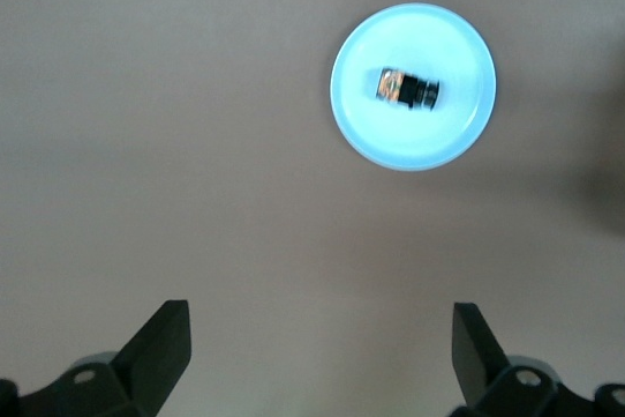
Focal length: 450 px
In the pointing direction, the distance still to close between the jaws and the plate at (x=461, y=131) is 366 millimetres.
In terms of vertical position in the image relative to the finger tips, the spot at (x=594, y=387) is further down.
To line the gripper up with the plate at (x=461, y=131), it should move 141 millimetres to the right and 61 millimetres up.
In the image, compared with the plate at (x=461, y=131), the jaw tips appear lower.
